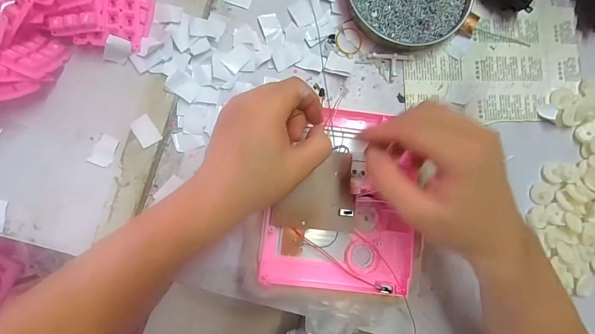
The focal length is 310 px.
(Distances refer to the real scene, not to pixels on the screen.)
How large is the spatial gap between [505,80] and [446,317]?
0.27m

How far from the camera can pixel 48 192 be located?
0.986 feet

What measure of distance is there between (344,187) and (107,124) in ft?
0.78

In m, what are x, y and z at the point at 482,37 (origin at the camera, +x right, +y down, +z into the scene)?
(0.211, -0.147, 0.358)

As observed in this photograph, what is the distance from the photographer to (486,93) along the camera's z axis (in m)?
0.35

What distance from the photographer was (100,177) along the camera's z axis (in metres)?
0.30

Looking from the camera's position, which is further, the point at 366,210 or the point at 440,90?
the point at 440,90

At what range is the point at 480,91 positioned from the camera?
1.150ft

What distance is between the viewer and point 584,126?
35.1 cm

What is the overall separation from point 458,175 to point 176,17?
0.994ft

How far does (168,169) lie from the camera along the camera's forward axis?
31.9 cm

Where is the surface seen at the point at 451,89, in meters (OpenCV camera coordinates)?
(0.169, -0.085, 0.346)

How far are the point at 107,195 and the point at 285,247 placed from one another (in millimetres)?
176

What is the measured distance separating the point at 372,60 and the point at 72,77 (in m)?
0.31

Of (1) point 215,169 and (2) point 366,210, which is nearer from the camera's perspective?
(1) point 215,169

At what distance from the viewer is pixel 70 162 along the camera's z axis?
303 mm

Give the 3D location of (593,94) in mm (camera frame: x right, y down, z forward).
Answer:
(332, -81, 353)

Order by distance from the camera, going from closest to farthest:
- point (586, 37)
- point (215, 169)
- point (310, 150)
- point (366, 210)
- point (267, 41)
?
point (215, 169) < point (310, 150) < point (366, 210) < point (267, 41) < point (586, 37)

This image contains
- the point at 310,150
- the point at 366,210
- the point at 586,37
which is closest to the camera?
the point at 310,150

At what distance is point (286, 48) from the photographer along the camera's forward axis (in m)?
0.34

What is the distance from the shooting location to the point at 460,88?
347mm

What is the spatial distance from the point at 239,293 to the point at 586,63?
46.9 cm

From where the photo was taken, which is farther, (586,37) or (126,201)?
(586,37)
